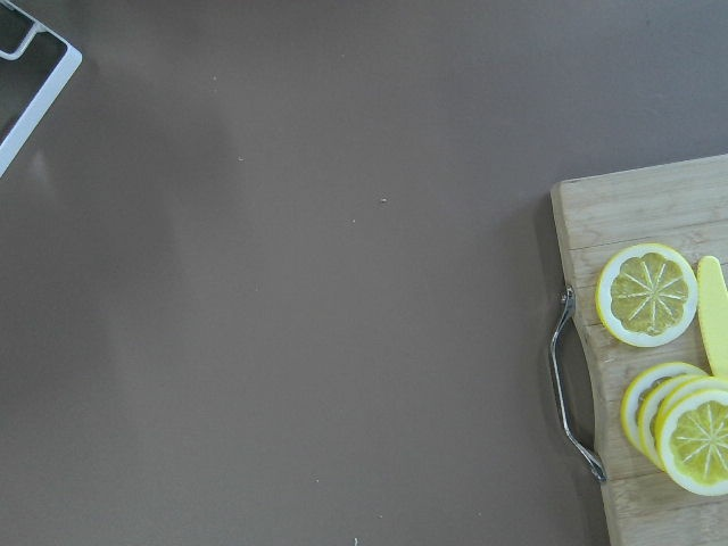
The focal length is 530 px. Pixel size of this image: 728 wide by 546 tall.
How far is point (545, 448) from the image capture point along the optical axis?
0.32 metres

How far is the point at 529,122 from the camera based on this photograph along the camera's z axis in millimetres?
323

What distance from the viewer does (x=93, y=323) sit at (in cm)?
32.1

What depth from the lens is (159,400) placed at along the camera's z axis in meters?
0.32

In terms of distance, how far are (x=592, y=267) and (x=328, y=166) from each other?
166 mm

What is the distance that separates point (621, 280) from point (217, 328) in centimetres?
23.7

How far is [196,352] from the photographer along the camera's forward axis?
32.0 cm

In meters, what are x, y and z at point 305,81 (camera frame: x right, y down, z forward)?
(-0.036, -0.119, 0.324)

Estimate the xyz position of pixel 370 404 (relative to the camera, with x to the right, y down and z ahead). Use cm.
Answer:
(0.3, 7.7, 31.9)

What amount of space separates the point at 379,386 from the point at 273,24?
23.1 cm

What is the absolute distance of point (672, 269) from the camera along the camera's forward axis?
0.982 feet

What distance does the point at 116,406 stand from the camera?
0.32 meters

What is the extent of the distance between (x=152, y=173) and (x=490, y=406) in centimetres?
24.9

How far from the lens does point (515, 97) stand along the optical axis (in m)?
0.32

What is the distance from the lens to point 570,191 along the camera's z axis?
304mm

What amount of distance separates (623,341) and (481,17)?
212mm

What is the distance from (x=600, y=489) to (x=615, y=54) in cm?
26.5

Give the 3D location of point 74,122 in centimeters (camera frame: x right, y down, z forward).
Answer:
(-17.8, -9.4, 32.4)
